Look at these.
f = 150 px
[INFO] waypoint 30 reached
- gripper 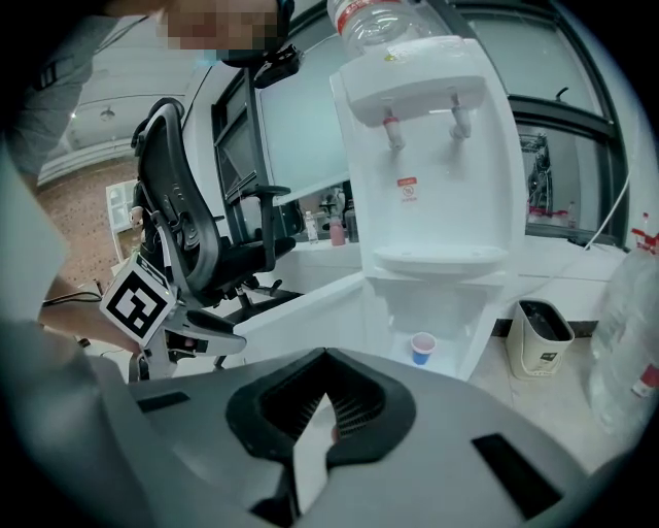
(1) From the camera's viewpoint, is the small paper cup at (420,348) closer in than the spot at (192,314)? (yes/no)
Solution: no
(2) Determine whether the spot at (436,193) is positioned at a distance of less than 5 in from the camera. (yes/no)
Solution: no
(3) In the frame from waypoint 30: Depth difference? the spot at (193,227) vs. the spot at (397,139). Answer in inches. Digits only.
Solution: 9.7
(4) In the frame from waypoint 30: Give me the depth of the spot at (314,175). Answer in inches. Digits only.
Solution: 39.9
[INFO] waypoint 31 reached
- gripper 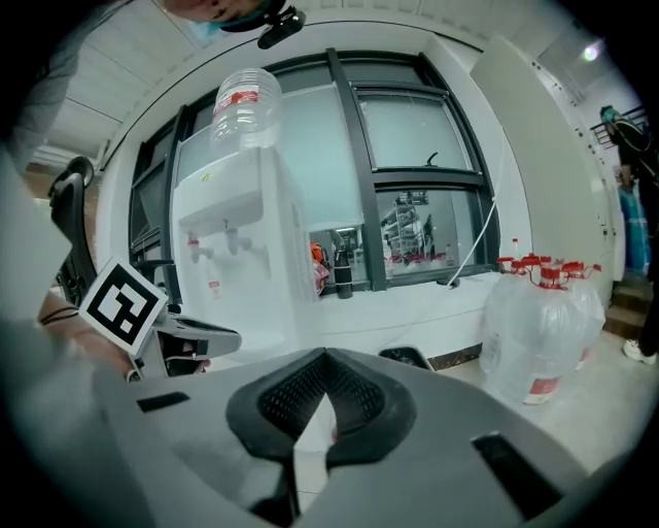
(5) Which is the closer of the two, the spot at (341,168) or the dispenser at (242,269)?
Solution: dispenser at (242,269)
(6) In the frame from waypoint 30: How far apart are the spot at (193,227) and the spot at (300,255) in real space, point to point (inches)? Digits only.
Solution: 21.2
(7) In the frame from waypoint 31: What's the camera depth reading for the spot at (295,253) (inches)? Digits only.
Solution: 13.3
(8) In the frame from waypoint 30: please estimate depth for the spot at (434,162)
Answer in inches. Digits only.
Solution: 7.8
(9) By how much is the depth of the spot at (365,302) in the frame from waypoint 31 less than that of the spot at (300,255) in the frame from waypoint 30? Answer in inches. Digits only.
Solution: 6.3
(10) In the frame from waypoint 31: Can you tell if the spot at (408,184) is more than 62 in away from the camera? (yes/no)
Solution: no
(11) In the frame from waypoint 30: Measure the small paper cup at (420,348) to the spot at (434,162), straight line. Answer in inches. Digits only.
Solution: 17.9
